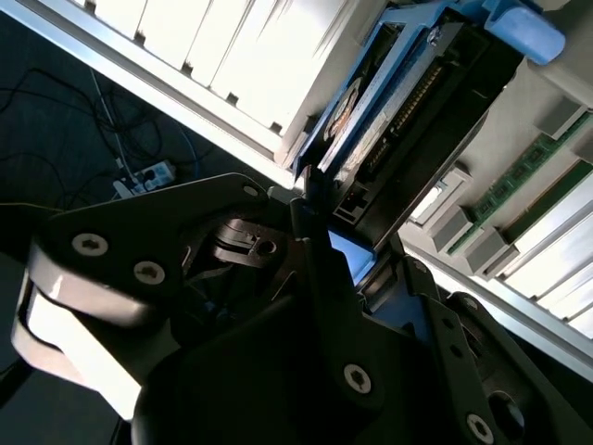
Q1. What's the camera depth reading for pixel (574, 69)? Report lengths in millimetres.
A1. roughly 121 millimeters

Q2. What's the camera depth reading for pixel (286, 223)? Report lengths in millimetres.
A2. roughly 118 millimeters

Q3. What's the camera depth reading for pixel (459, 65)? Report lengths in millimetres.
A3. roughly 107 millimeters

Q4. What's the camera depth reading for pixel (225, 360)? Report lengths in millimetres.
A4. roughly 66 millimeters

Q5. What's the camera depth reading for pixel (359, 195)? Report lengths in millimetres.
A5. roughly 129 millimeters

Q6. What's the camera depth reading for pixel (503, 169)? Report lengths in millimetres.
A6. roughly 274 millimeters

